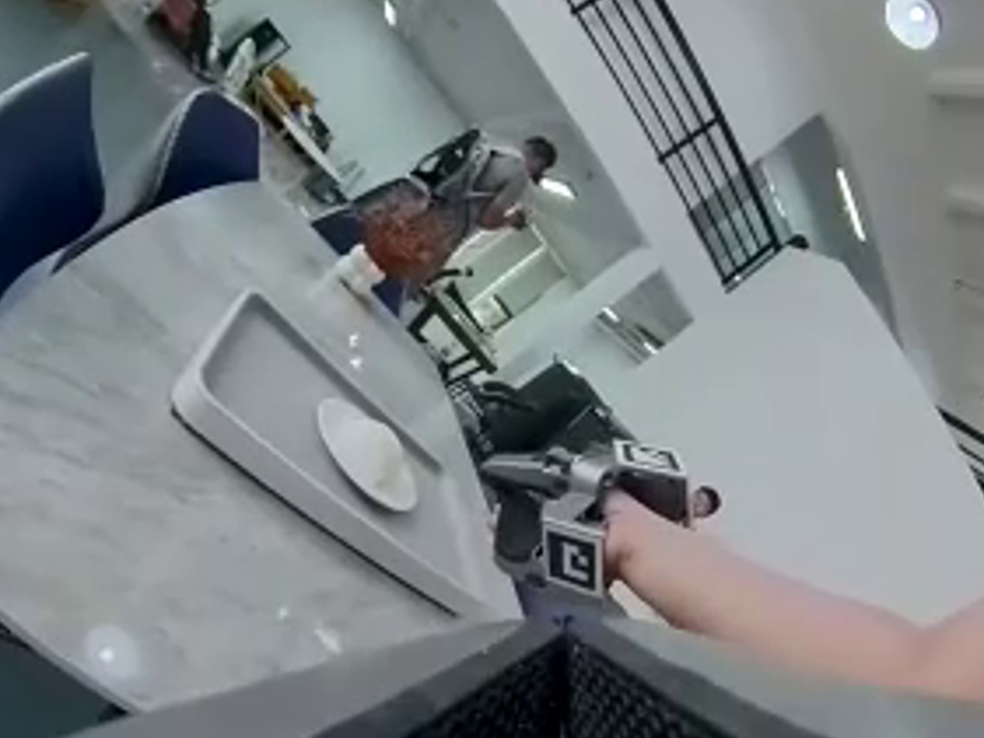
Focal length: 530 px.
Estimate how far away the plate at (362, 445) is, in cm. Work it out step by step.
Actual size ≈ 15.8 cm
Edge pixels: (319, 404), (416, 501)
Apparent size = √((416 − 319)² + (501 − 404)²) = 137 px
Distance from the camera = focal length × actual size / apparent size = 530 × 15.8 / 137 = 61.1 cm
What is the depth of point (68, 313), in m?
0.317
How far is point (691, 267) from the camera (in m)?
4.992
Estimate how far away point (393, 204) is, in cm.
108.7
